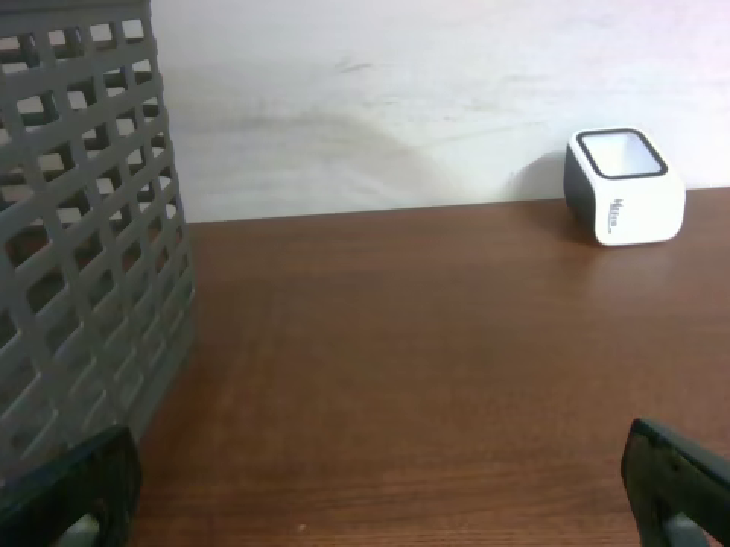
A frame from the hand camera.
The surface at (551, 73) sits 548 mm from the camera.
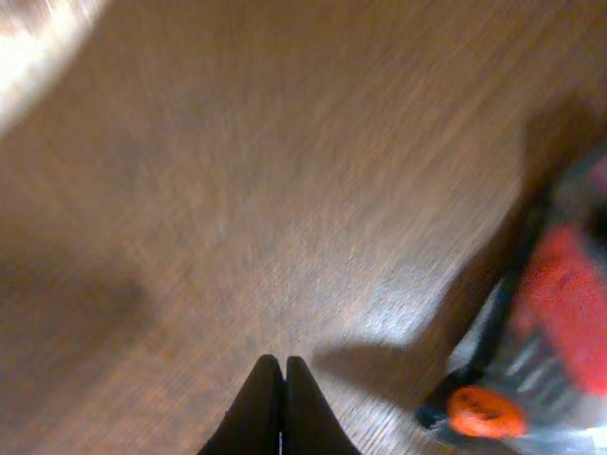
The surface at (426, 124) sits 168 mm from the camera.
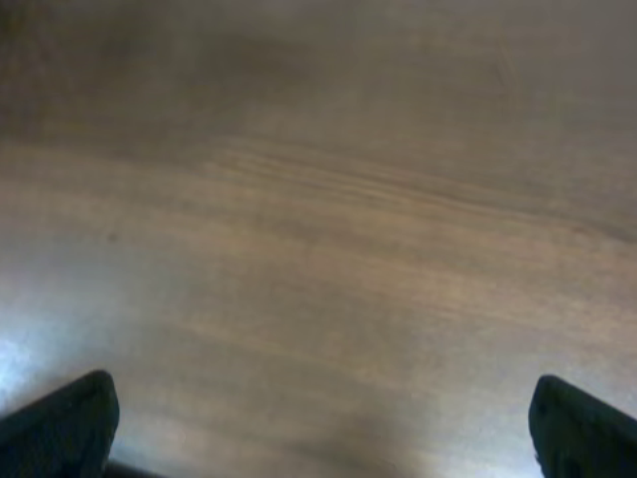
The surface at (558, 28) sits 452 mm from the camera.
